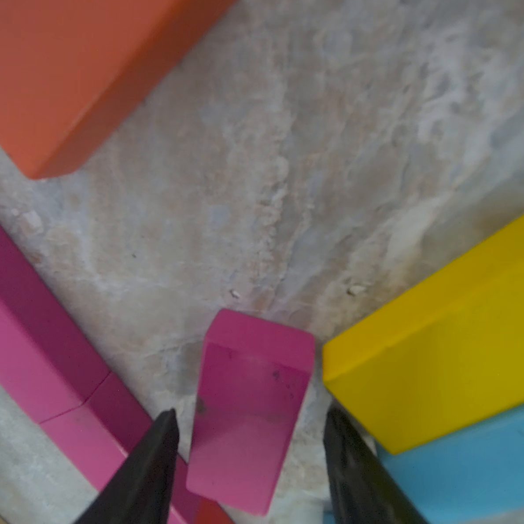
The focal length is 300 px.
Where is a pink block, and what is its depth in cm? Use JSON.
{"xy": [258, 354], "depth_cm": 7.7}
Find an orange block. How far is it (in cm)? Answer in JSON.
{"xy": [53, 64], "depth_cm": 6.1}
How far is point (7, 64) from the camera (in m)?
0.063
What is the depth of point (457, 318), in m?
0.063
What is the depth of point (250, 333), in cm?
8.2
